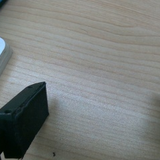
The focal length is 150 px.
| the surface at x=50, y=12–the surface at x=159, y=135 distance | 13.8 cm |
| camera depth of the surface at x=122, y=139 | 9.1 cm |
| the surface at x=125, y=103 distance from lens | 10.0 cm |
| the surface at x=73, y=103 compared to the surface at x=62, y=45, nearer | the surface at x=73, y=103 |
